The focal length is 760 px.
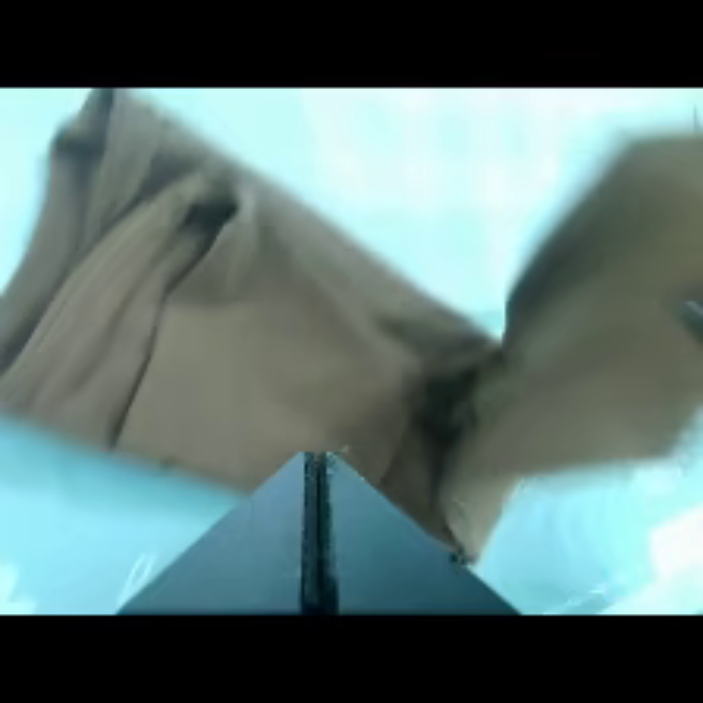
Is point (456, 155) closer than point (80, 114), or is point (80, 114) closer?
point (80, 114)

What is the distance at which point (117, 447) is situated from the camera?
386 millimetres

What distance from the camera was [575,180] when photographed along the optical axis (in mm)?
651

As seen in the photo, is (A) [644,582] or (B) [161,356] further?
(A) [644,582]

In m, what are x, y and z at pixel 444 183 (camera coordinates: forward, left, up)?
(0.549, -0.085, 0.131)

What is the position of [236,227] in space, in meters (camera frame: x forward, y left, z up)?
(0.435, 0.052, 0.079)

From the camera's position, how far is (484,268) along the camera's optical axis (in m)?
0.57

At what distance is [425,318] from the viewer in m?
0.51

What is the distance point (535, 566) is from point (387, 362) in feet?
0.73

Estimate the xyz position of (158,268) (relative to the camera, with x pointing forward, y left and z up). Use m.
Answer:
(0.406, 0.091, 0.051)

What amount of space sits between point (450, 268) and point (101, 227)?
0.26 meters

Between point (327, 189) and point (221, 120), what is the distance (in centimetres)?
8.2

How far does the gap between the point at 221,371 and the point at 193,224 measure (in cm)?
8.4

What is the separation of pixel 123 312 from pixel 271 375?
0.09 metres

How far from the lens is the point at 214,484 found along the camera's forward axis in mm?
418

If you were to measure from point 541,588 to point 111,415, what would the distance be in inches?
14.71

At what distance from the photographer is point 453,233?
21.72 inches

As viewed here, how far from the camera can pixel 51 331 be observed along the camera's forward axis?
0.37 m

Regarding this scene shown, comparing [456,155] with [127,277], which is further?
[456,155]

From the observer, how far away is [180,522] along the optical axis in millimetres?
404

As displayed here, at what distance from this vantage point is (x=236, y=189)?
1.436 feet
